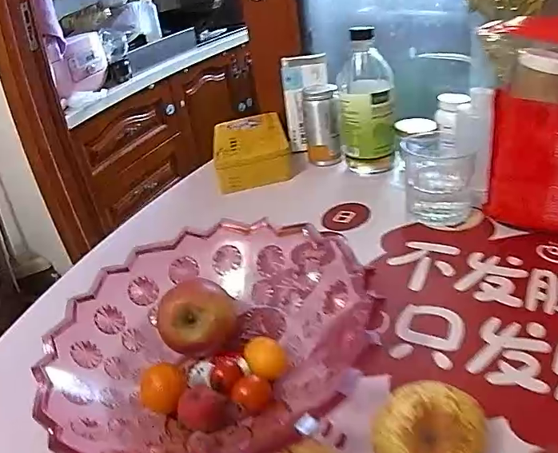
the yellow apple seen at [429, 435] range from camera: 9.9 inches
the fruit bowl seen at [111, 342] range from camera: 15.8 inches
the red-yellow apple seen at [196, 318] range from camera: 15.0 inches
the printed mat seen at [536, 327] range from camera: 14.4 inches
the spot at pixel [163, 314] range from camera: 15.1 inches
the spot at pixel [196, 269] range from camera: 17.9 inches
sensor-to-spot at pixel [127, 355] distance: 15.8 inches
